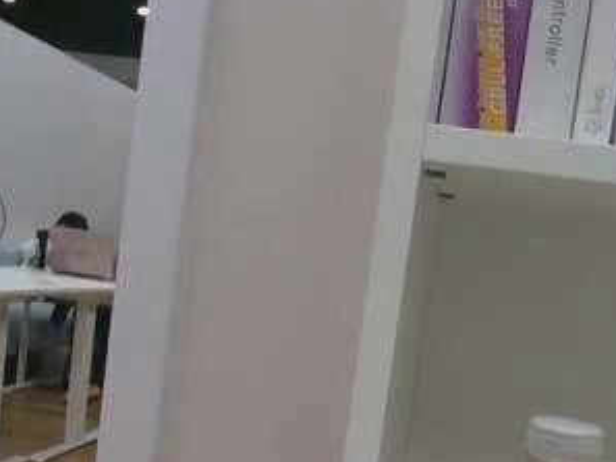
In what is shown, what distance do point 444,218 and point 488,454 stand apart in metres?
0.189

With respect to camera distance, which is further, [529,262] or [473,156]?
[529,262]

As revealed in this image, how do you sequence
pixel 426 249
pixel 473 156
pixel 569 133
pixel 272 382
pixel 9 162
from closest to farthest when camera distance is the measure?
pixel 473 156, pixel 569 133, pixel 426 249, pixel 272 382, pixel 9 162

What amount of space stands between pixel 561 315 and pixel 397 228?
0.270 m

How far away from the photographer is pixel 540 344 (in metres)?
0.620

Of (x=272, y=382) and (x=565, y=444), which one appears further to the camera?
(x=272, y=382)

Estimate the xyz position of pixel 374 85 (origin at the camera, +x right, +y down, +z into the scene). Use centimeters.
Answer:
(5.3, -11.4, 66.3)

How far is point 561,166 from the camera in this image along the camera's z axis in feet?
1.287

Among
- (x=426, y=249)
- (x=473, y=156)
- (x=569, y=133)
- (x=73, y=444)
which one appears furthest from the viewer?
(x=73, y=444)

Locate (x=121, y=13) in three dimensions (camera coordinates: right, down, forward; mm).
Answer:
(-1348, -1562, 6227)

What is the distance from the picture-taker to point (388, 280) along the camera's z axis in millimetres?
404

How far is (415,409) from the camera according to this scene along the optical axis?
2.085ft

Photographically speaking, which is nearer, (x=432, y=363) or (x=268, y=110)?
(x=432, y=363)

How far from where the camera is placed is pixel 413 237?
42.3cm

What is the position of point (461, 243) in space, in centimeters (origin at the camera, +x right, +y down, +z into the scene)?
(11.9, 1.0, 63.4)

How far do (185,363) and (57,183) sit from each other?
5.108m

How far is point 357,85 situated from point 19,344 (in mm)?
4066

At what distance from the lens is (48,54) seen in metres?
5.439

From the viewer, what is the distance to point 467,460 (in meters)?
0.627

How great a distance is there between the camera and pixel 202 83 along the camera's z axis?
2.265 feet

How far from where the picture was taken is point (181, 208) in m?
0.683

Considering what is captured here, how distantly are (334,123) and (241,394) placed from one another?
235 millimetres

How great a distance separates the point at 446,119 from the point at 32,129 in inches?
204.30
